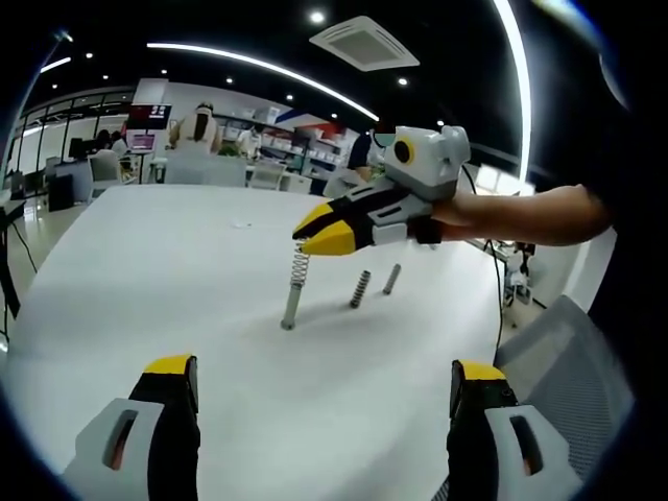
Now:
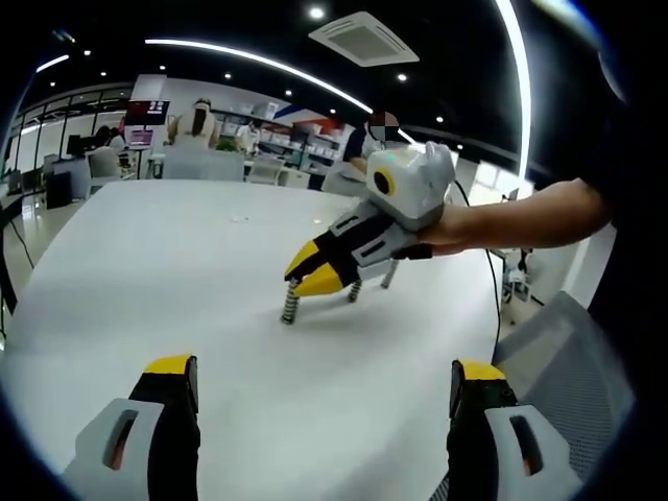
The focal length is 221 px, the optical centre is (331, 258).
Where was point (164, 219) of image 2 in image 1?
[166, 224]
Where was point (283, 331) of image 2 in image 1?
[284, 335]
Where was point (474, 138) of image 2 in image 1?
[474, 141]
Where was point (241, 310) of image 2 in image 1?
[243, 314]
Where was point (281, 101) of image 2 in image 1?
[282, 106]
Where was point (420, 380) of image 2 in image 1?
[421, 383]
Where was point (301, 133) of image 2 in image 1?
[302, 137]
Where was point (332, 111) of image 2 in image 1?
[333, 115]
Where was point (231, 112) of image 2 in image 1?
[232, 116]
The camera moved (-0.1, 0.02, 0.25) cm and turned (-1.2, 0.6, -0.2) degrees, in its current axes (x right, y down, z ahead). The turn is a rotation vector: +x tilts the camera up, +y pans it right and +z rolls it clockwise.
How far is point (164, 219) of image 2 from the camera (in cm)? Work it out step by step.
In image 1: (166, 224)
Lens distortion: too large to triangulate
Depth by eye ≈ 37.9 cm
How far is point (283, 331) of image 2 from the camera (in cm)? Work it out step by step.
In image 1: (284, 335)
Lens distortion: small
Without the rotation = (284, 335) rotated by (1.2, -0.6, 0.2) degrees = (282, 330)
Parallax in x = 282 - 283 = -1 px, too small to triangulate
Depth by eye ≈ 22.4 cm
